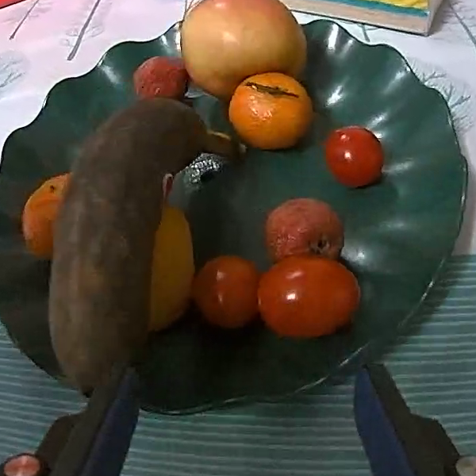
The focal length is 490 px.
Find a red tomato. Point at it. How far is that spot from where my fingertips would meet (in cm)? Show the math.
Where the fingertips would meet: pixel (249, 380), depth ≈ 12.9 cm
Red tomato: pixel (307, 297), depth ≈ 16.7 cm
Ahead = object depth - fingertip depth = 16.7 - 12.9 = 3.8 cm
Right of the fingertips ≈ 2.0 cm
Down from the fingertips ≈ -1.9 cm
Distance = sqrt(ahead^2 + right^2 + down^2) = sqrt(3.8^2 + 2.0^2 + (-1.9)^2) = 4.7 cm
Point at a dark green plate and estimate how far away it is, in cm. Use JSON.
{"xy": [400, 221], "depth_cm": 20.6}
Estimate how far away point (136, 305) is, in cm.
13.4
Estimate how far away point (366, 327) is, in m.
0.17
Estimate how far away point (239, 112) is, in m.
0.23
